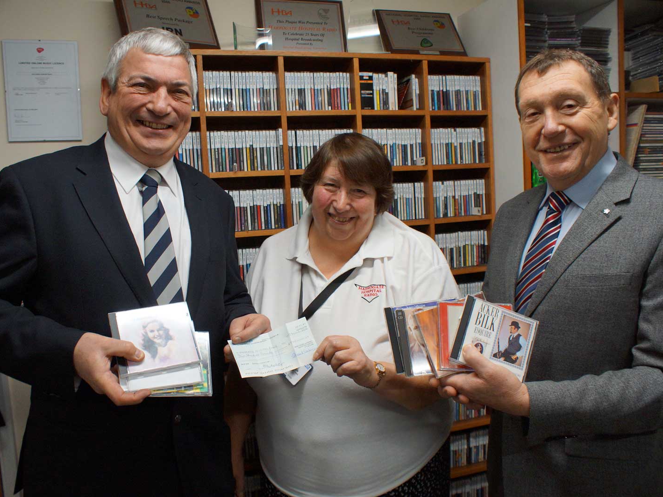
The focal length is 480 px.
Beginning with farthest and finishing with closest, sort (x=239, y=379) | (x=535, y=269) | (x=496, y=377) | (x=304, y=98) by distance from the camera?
1. (x=304, y=98)
2. (x=239, y=379)
3. (x=535, y=269)
4. (x=496, y=377)

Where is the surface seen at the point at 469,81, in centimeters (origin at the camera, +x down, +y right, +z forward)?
(-111, 92, 320)

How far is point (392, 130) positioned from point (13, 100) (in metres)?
2.18

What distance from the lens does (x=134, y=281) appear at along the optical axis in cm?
130

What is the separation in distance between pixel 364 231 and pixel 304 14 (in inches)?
72.2

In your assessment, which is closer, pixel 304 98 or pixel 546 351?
pixel 546 351

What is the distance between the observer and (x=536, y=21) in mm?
3036

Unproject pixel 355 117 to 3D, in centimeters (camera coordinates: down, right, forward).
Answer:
(-80, 15, 295)

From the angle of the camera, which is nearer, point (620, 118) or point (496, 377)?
point (496, 377)

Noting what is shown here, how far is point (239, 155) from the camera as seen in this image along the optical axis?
2802 mm

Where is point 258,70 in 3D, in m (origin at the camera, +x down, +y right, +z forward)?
(-1.11, -0.46, 3.00)

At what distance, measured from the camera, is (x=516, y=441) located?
1.44m

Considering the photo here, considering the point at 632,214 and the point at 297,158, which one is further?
the point at 297,158

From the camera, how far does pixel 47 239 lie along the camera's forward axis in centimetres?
126

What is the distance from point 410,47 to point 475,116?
641 mm

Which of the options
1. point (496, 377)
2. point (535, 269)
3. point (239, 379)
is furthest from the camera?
point (239, 379)

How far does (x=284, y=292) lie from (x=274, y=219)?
1161 mm

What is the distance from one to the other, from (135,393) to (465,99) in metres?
2.82

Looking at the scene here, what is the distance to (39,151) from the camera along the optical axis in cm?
265

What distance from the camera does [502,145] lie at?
3174 mm

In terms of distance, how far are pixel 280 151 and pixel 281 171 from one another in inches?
5.1

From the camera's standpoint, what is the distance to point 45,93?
2641 mm

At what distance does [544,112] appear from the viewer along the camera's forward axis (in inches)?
56.2
